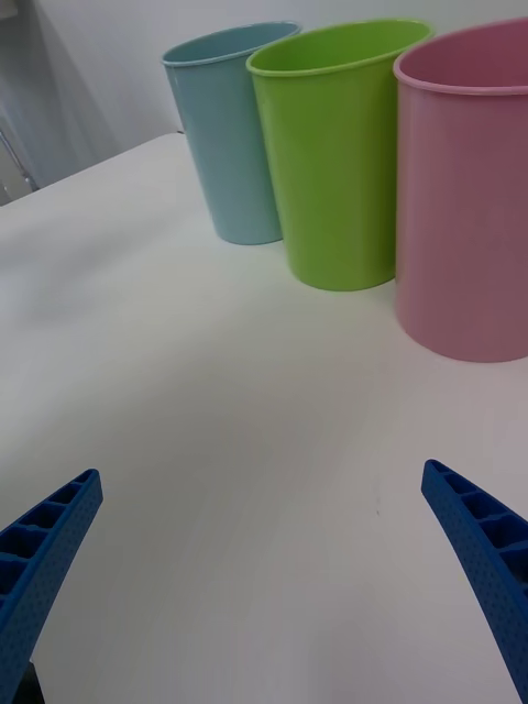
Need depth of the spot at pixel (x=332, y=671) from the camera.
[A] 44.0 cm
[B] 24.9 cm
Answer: [B]
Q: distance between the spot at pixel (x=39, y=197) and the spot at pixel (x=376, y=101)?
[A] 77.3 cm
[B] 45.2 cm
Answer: [A]
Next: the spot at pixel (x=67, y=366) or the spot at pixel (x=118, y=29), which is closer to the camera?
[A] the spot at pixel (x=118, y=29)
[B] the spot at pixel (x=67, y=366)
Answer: [B]
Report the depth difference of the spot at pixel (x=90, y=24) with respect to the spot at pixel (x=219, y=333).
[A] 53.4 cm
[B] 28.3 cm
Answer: [A]
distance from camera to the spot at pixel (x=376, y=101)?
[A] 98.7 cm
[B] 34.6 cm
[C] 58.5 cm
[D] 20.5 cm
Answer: [B]
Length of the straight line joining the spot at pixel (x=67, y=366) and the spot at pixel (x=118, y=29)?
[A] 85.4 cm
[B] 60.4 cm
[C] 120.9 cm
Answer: [A]
